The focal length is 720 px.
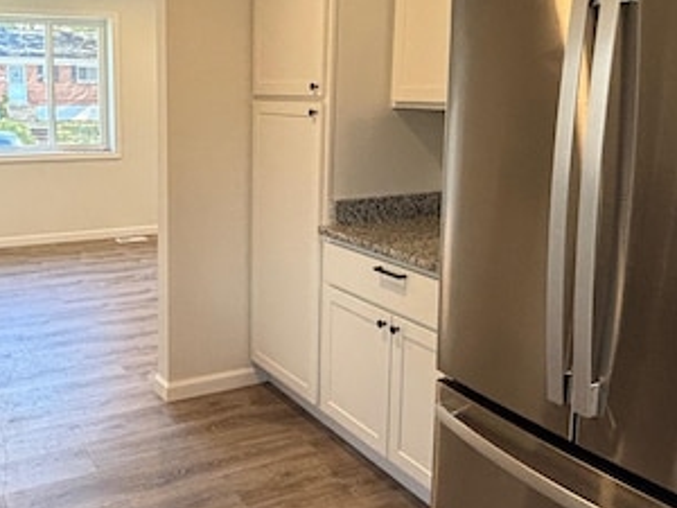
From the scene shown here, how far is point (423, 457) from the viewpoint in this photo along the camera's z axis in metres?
2.56

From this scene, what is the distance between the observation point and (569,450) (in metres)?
1.73

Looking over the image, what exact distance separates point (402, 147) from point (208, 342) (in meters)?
1.28

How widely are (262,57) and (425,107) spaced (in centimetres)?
79

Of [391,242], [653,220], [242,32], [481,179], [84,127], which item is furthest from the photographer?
[84,127]

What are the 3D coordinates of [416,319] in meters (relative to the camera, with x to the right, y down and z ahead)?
(0.24, 0.21, 2.49)

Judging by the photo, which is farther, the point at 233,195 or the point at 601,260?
the point at 233,195

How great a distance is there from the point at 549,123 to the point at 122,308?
12.0 feet

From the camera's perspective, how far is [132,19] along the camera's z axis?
6500 mm

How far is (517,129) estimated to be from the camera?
1.71 metres

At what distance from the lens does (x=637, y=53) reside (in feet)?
4.74

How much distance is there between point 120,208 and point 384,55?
15.0 feet

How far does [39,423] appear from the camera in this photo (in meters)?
3.04

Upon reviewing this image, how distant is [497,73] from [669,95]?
42cm

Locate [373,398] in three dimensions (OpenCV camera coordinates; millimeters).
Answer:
(110, 530, 2768)

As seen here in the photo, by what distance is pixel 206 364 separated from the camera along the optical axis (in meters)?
3.42

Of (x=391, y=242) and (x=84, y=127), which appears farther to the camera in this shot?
(x=84, y=127)

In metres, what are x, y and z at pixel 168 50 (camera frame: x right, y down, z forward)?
(-0.73, -0.87, 2.95)

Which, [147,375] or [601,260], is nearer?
[601,260]

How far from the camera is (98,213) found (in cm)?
671

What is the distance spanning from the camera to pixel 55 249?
248 inches

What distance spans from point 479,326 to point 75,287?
3.94 m

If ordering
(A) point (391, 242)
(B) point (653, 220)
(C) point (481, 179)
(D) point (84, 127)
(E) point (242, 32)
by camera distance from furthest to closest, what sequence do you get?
(D) point (84, 127), (E) point (242, 32), (A) point (391, 242), (C) point (481, 179), (B) point (653, 220)
